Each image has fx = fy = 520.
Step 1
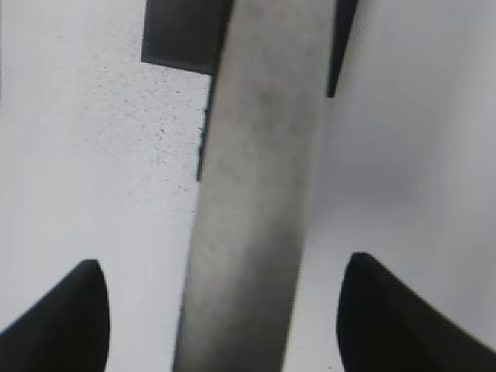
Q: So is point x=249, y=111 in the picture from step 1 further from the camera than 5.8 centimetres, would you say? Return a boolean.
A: True
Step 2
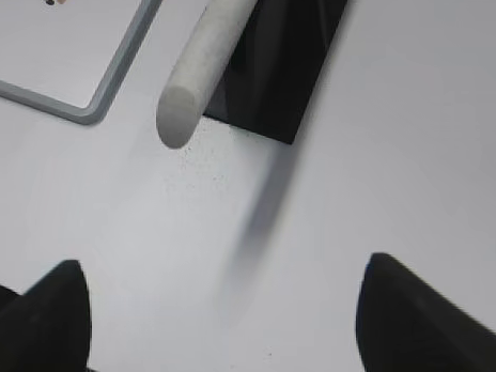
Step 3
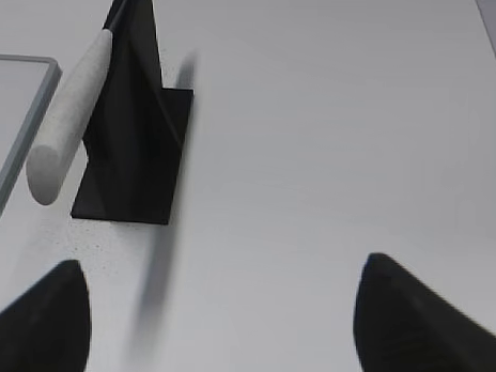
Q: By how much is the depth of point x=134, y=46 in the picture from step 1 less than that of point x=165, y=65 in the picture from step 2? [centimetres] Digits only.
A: 18.1
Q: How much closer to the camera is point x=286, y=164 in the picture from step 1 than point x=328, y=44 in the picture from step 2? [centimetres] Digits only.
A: 31.0
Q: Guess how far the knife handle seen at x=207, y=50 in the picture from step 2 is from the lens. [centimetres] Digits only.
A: 22.1
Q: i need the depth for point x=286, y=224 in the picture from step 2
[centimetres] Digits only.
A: 35.2
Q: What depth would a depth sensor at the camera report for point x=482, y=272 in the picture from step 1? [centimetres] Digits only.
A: 25.4
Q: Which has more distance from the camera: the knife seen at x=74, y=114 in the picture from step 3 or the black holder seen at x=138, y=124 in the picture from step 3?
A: black holder
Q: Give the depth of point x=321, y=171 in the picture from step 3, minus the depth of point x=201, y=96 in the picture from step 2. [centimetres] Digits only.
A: 23.9
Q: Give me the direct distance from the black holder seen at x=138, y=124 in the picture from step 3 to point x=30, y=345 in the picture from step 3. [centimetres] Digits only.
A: 33.1
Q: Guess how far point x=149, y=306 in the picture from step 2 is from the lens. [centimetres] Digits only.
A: 33.4
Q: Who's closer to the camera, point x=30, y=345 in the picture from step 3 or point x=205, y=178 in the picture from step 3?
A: point x=30, y=345 in the picture from step 3
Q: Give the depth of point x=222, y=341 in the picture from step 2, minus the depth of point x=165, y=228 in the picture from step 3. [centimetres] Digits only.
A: -8.7
